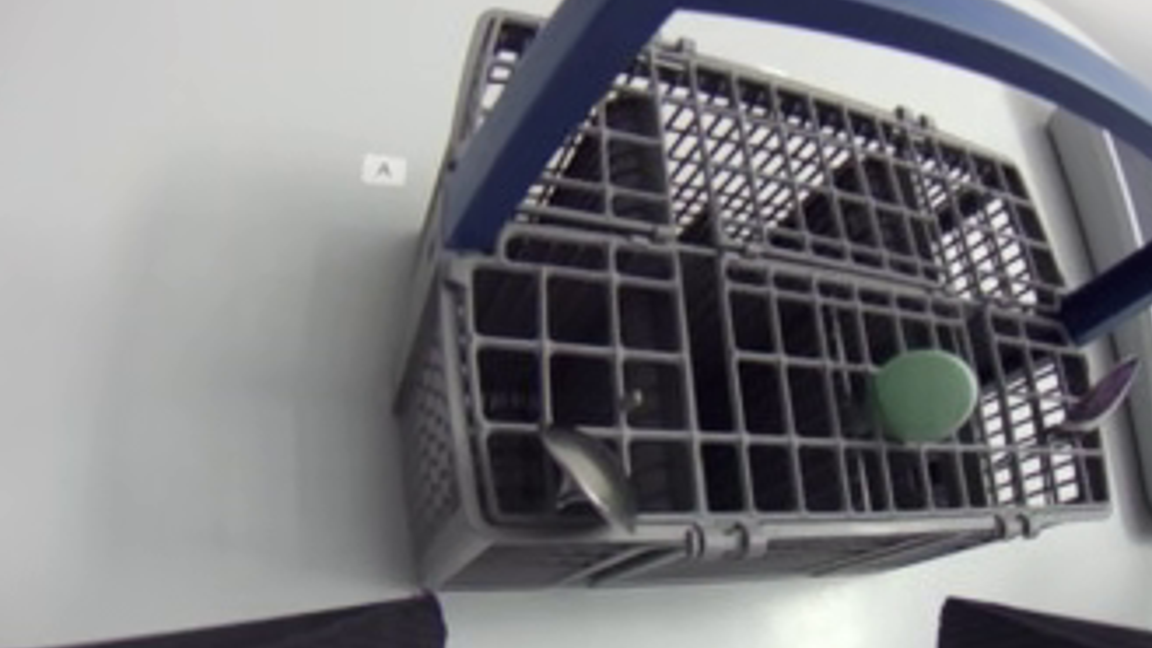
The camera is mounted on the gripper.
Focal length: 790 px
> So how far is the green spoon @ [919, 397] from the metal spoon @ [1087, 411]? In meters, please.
approx. 0.081 meters
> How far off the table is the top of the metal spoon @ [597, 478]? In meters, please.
approx. 0.142 meters
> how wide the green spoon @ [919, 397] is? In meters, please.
approx. 0.026 meters
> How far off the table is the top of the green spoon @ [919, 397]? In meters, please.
approx. 0.148 meters
